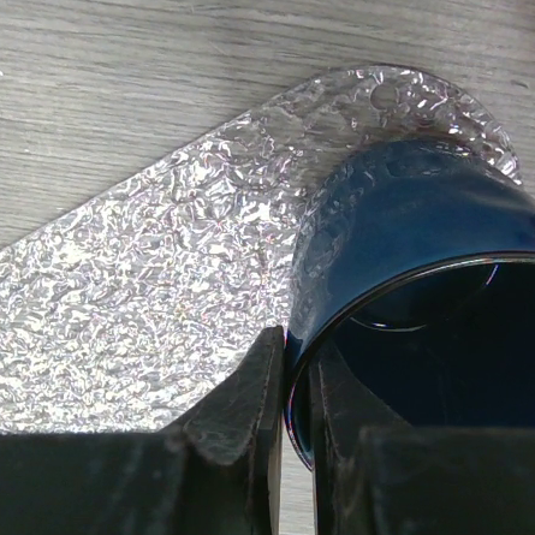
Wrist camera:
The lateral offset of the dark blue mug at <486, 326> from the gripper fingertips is 0.067 m right.
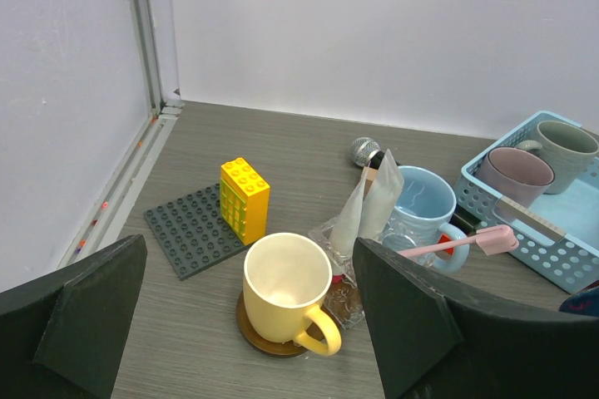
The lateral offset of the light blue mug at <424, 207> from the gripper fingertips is 0.231 m right.
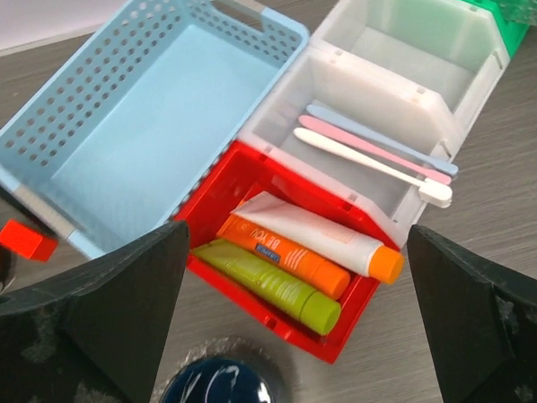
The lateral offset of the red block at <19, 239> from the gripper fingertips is 0.298 m left.
